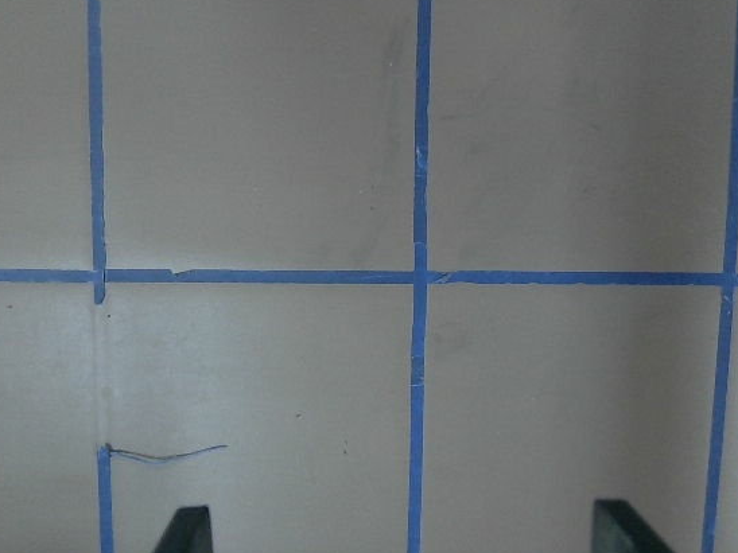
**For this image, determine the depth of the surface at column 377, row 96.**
47.0 cm.

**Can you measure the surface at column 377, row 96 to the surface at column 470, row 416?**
25.6 cm.

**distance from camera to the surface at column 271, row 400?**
48.7 cm.

